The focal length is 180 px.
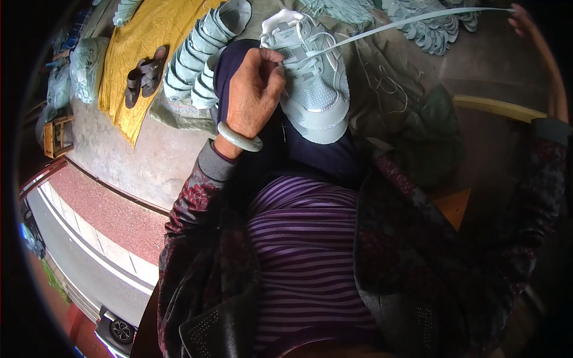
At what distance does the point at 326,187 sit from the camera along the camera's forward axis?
327 millimetres

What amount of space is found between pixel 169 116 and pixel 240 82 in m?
0.65

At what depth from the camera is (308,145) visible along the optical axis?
1.094 feet

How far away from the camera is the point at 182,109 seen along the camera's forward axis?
2.043 ft

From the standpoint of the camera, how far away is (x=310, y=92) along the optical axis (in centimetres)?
25.3

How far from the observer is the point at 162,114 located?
1.942 feet

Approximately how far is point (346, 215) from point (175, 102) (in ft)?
2.53

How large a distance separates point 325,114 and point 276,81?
0.09 metres

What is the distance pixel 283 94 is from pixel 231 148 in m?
0.13

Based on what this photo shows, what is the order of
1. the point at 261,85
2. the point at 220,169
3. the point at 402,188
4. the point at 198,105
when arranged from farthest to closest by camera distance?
the point at 198,105, the point at 402,188, the point at 220,169, the point at 261,85

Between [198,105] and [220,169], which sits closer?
[220,169]

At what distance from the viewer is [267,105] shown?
0.22 meters

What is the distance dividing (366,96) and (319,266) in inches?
29.22

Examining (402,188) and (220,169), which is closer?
(220,169)

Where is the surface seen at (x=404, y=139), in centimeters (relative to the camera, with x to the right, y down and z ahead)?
(48.1, -17.0, 73.2)

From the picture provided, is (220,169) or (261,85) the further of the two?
(220,169)

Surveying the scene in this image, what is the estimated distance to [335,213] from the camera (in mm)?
262

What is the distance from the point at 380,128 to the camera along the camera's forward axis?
2.489 ft

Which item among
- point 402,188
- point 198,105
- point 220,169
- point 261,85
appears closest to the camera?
point 261,85

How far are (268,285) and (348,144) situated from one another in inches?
10.68

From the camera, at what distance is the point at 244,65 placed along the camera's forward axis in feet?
0.64

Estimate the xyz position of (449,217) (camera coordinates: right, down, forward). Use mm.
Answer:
(595, 164, 536)

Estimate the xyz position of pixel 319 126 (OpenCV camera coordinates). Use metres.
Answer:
(0.031, -0.079, 0.280)
